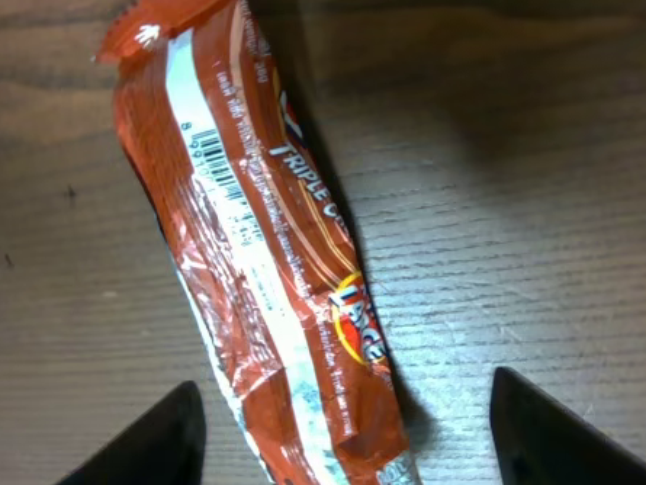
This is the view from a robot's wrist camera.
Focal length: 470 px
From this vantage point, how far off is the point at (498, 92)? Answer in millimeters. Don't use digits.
One hundred eighteen millimetres
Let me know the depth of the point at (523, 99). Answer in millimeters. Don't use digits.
One hundred seventeen millimetres
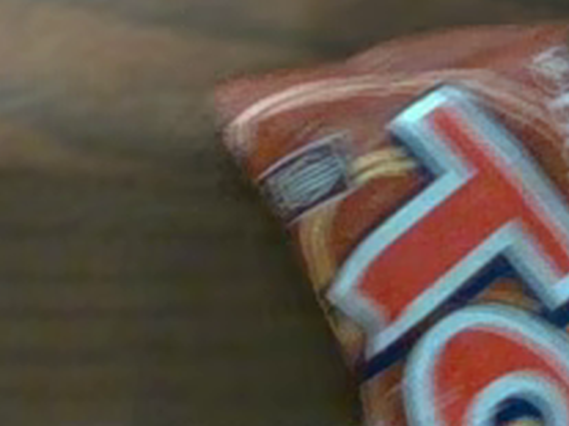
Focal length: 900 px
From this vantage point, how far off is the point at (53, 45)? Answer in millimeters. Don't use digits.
One hundred thirty-three millimetres
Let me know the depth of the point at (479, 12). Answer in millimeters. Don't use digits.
One hundred forty millimetres
